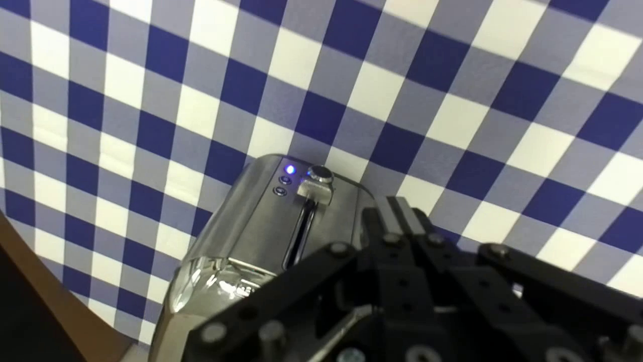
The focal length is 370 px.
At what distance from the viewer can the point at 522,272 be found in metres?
0.112

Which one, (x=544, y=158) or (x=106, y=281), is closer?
(x=544, y=158)

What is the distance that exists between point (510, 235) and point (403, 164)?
14.0 cm

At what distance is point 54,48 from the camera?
0.386 metres

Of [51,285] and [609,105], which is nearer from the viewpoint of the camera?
[609,105]

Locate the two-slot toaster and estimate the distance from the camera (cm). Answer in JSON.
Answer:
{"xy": [251, 236], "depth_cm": 27.5}

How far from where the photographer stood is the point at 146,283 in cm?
50.9

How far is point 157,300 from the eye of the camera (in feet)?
1.706

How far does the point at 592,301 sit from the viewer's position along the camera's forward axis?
0.099 metres

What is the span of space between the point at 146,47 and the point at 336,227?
26.5 centimetres

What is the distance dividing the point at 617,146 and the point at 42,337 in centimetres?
106.5

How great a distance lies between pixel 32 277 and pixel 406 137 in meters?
0.885

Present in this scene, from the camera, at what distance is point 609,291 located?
10.4 centimetres

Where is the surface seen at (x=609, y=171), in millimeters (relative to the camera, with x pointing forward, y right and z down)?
(350, 273, -10)

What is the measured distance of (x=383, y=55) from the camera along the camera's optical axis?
339mm

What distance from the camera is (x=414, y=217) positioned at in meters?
0.150

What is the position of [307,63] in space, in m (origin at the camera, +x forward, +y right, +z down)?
(0.352, -0.013, -0.114)

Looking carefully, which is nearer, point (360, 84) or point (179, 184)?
point (360, 84)
